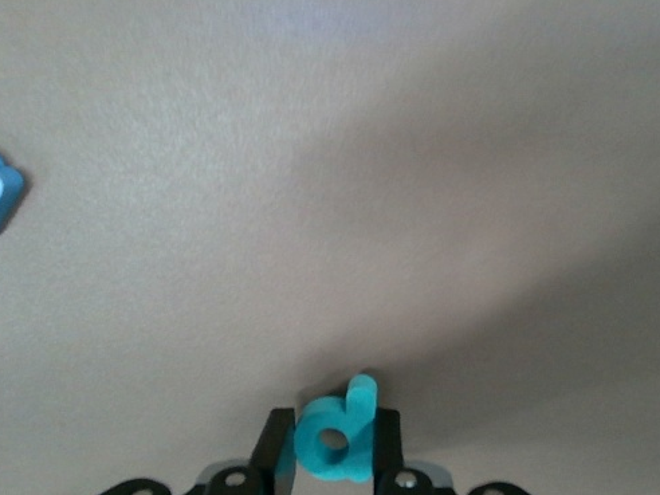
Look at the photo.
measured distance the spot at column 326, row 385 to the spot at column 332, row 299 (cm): 2.9
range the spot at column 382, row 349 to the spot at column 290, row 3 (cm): 10.3
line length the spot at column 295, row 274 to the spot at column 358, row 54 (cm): 6.6
